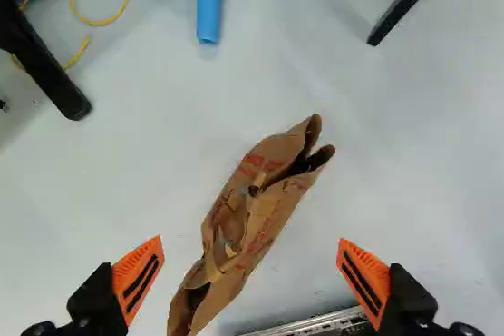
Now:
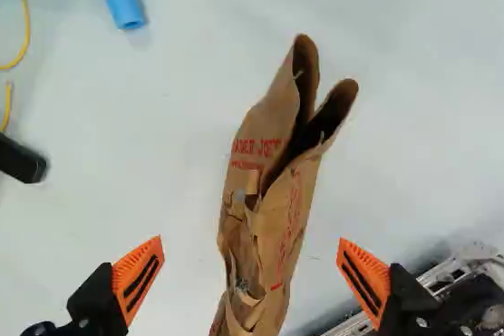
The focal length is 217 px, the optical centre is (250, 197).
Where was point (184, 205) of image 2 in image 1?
[187, 186]
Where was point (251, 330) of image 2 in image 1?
[223, 273]
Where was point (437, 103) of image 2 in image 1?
[400, 185]
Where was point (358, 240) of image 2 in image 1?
[310, 265]
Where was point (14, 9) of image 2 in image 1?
out of view
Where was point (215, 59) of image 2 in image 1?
[256, 90]
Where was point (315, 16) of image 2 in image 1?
[336, 91]
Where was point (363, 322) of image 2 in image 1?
[291, 331]
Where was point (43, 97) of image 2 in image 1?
[113, 59]
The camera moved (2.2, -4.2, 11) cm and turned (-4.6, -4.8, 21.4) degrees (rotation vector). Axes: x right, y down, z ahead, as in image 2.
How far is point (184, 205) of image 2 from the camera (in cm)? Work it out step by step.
Match in image 1: (187, 186)
Lens distortion: small
Without the rotation = (187, 186) rotated by (4.6, 4.8, -21.4) degrees = (203, 189)
Disparity in x = 203 - 184 = 19 px
Pixels from centre = 203 - 250 = -47 px
Depth = (focal length · move right - pixels from centre · move ahead) / disparity = (217 · 2.2 - (-47) · 11) / 19 = (477.4 - (-517)) / 19 = 994.4 / 19 = 52.3 cm
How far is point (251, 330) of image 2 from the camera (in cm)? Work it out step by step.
Match in image 1: (223, 273)
Lens distortion: small
Without the rotation = (223, 273) rotated by (4.6, 4.8, -21.4) degrees = (267, 255)
Disparity in y = 255 - 330 = -75 px
Pixels from centre = 255 - 197 = 58 px
Depth = (focal length · move down - pixels from centre · move ahead) / disparity = (217 · (-4.2) - 58 · 11) / (-75) = (-911.4 - 638) / (-75) = -1549.4 / (-75) = 20.7 cm
